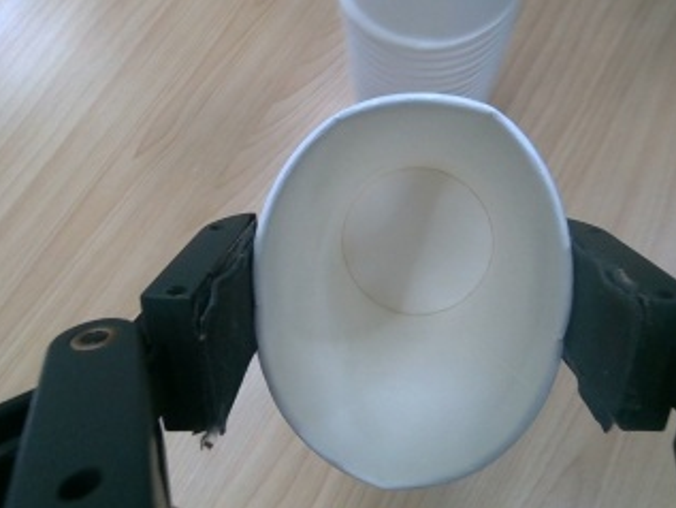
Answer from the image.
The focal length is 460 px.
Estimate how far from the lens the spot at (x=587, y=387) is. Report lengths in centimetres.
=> 8.3 centimetres.
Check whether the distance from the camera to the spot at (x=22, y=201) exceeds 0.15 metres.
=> Yes.
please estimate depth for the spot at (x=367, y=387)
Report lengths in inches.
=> 4.2 inches.
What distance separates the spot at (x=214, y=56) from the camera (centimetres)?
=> 29.0 centimetres.
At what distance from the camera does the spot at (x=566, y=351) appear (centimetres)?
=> 9.2 centimetres.
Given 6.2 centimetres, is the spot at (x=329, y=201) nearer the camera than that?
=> No.
